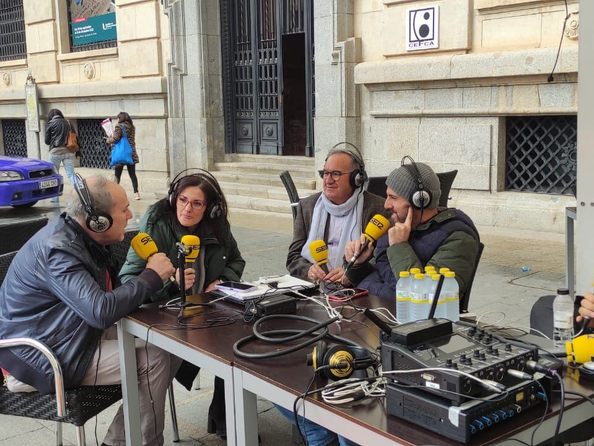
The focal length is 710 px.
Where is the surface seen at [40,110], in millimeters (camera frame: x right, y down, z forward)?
(-6223, -2747, 17728)

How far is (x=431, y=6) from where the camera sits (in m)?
9.59

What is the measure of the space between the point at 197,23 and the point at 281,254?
6.91 meters

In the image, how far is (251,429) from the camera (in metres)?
2.53

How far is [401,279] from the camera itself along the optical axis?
290 cm

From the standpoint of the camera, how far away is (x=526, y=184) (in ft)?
30.5

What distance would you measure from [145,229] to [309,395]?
2.03 meters

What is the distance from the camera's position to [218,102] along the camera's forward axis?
14.0 metres

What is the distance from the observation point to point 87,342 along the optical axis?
324 cm

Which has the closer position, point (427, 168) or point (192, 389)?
point (427, 168)

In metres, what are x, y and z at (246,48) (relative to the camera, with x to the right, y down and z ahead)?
(-0.95, -3.36, 13.70)

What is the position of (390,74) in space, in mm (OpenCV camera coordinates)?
(1349, -2132, 10126)

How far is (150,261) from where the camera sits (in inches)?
129

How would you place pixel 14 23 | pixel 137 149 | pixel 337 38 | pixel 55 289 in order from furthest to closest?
pixel 14 23 > pixel 137 149 > pixel 337 38 > pixel 55 289

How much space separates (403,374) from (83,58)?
52.3ft

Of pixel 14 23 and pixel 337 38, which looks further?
pixel 14 23

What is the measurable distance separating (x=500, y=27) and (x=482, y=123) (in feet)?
4.10

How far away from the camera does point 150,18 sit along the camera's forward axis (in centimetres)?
1435

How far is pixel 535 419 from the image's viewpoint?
1857mm

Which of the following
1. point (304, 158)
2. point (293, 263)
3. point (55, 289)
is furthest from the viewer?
point (304, 158)

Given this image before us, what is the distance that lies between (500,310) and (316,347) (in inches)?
143

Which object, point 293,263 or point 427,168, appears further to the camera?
point 293,263

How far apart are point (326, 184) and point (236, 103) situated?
10175 mm
